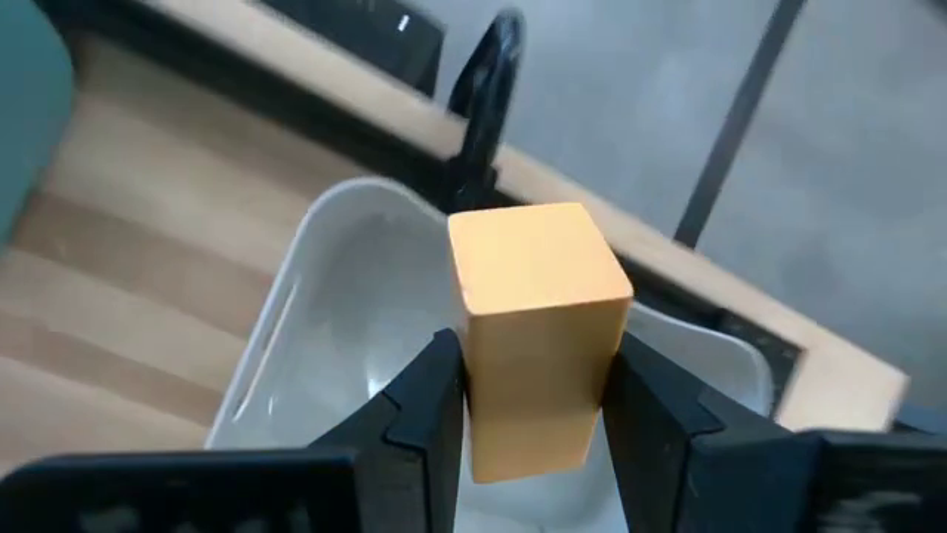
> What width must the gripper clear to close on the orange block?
2.8 cm
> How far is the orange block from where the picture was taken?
8.2 cm
